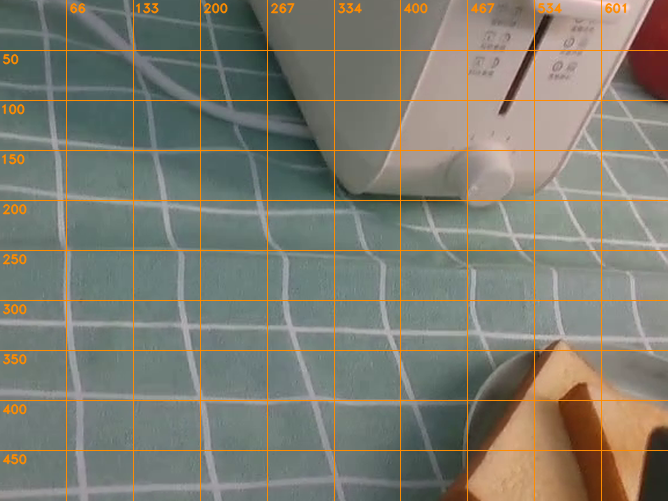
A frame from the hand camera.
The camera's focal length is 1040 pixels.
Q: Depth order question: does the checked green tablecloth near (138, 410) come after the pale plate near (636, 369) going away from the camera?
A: no
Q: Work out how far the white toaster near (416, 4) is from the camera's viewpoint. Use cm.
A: roughly 44.1 cm
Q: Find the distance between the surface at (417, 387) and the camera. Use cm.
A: roughly 45.8 cm
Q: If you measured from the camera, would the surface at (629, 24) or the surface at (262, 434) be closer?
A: the surface at (262, 434)
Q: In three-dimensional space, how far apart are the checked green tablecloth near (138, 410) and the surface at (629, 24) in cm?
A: roughly 27.6 cm
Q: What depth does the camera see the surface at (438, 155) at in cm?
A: roughly 50.2 cm
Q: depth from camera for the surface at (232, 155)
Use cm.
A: roughly 52.0 cm
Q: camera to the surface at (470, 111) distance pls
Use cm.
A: roughly 48.8 cm
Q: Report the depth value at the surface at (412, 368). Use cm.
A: roughly 46.5 cm
